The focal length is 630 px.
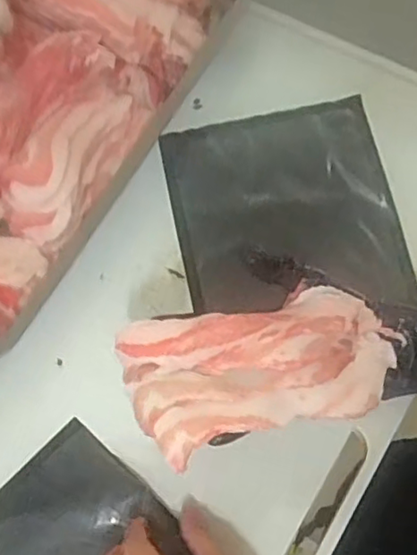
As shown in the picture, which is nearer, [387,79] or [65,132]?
[65,132]

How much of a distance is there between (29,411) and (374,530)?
1.275ft

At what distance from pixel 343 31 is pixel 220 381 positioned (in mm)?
983

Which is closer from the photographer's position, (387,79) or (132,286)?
(132,286)

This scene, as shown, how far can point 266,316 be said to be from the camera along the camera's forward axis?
1.511 ft

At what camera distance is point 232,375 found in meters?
0.45

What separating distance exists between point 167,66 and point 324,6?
0.66m

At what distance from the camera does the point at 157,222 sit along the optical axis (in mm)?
615

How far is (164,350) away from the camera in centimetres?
45.4

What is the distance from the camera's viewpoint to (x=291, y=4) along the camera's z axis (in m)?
1.23

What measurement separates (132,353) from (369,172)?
30.9 centimetres

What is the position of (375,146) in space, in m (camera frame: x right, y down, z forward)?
(0.163, -0.123, 0.658)

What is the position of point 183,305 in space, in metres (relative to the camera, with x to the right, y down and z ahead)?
(-0.023, 0.028, 0.567)

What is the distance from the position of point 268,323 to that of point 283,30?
363mm

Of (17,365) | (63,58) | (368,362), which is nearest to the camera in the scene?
(368,362)

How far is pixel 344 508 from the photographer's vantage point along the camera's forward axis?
0.53 metres

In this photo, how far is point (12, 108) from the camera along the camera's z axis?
0.59 m

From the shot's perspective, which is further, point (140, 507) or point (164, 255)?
point (164, 255)

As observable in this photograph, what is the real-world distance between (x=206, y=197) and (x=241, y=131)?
0.261 ft

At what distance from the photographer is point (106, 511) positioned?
49.2 centimetres

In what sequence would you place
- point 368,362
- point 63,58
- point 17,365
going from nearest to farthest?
point 368,362, point 17,365, point 63,58

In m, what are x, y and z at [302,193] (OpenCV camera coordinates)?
(0.087, -0.073, 0.615)

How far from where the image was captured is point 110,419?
20.87 inches
